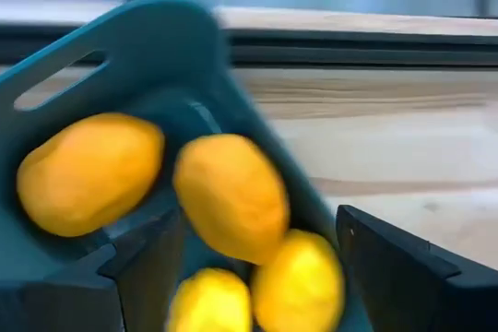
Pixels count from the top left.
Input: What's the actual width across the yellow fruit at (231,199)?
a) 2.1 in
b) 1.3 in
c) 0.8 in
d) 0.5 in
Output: a
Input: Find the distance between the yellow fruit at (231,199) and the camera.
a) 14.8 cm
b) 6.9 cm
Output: a
